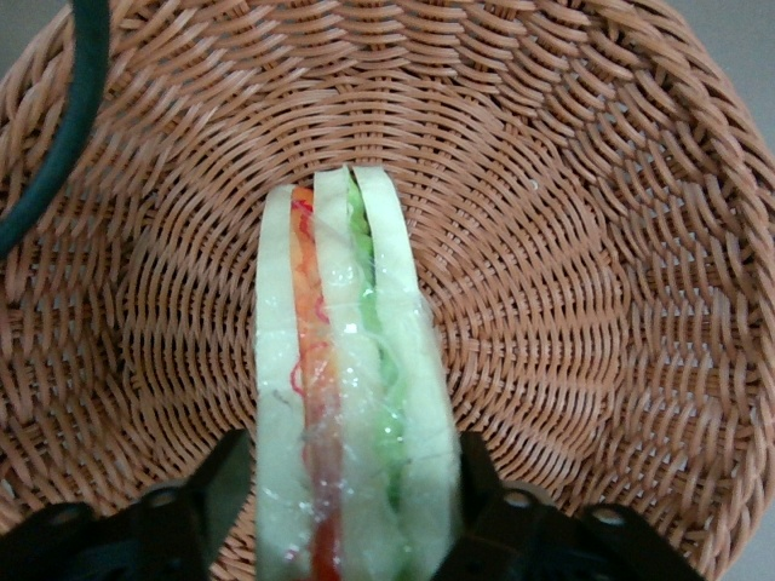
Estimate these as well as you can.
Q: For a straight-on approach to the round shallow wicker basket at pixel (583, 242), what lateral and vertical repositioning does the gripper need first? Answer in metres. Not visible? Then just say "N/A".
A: right by 0.092 and up by 0.069
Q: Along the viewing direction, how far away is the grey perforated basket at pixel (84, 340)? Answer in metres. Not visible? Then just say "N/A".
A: N/A
